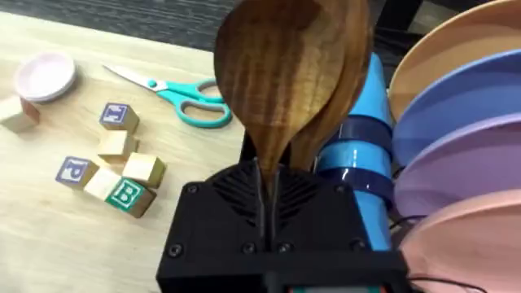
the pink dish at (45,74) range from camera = 0.415 metres
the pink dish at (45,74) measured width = 0.083 metres
